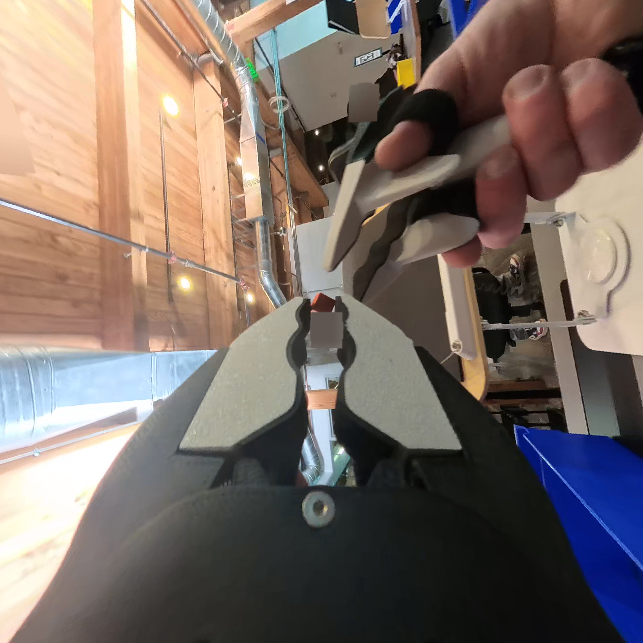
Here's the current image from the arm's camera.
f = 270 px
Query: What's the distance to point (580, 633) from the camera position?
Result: 4 cm.
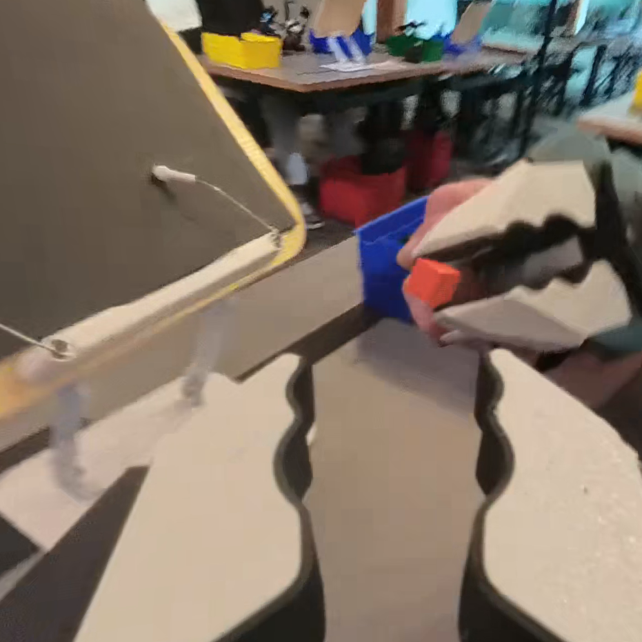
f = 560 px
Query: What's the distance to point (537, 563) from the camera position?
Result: 7 cm.
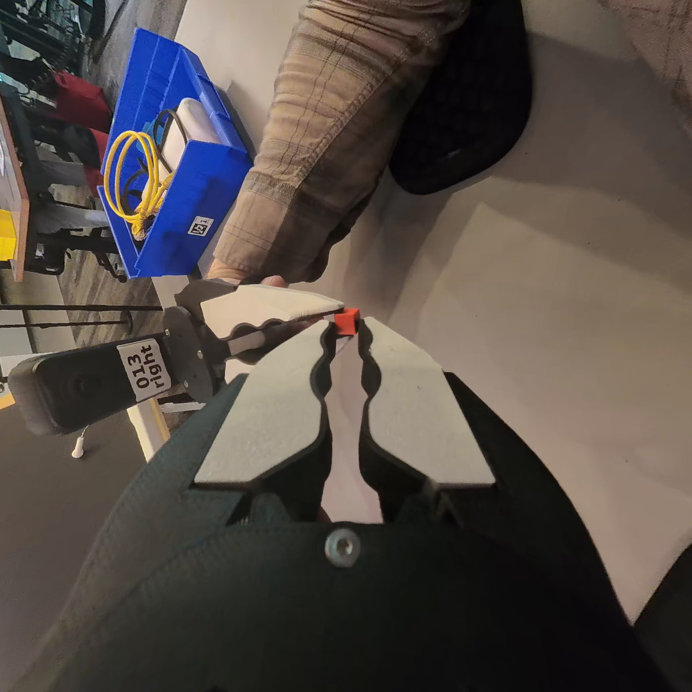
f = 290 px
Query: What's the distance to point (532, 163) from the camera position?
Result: 24 cm.
